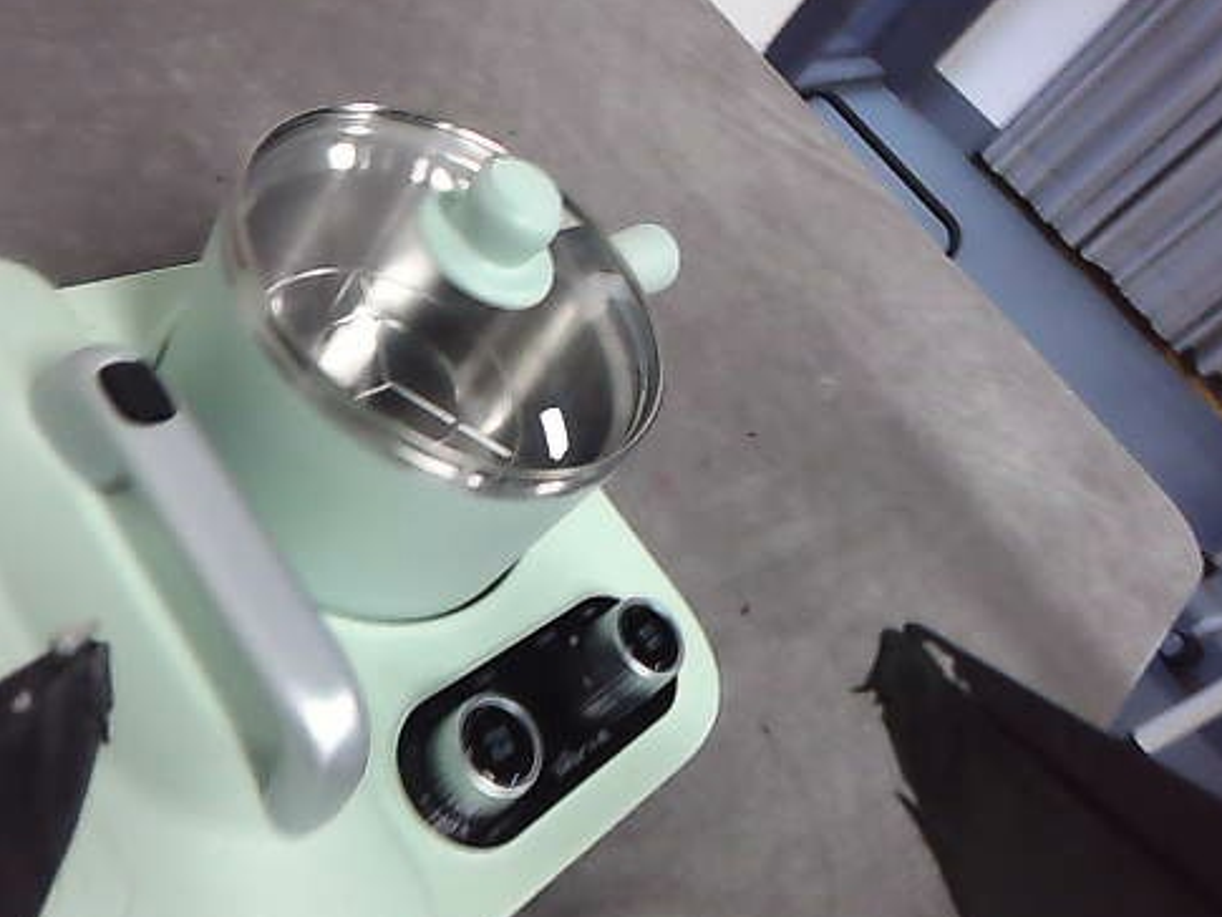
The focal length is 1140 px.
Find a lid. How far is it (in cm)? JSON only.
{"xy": [447, 303], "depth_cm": 37.7}
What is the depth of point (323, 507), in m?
0.347
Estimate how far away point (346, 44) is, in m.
0.695
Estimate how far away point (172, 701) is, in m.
0.300
